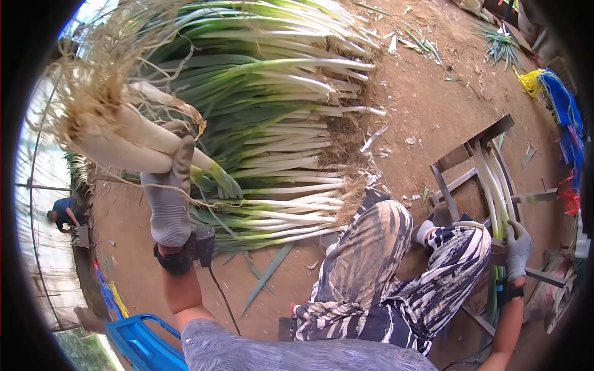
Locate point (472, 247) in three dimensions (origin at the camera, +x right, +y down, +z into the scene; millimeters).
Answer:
(318, 107, 248)

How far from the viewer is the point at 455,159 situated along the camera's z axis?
1.228 feet

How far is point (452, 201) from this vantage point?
450 millimetres

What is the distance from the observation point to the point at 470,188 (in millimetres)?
587

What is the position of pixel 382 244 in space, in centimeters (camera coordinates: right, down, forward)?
(13.3, 9.1, 30.2)

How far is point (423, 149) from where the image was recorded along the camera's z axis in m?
0.659

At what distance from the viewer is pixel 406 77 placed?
0.687 meters

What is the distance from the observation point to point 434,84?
2.139 feet

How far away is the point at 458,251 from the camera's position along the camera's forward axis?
0.895 feet

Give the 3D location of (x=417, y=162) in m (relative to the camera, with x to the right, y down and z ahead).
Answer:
(0.447, -0.118, 0.663)

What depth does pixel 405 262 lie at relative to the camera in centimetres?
64.0

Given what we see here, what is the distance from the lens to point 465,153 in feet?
1.073
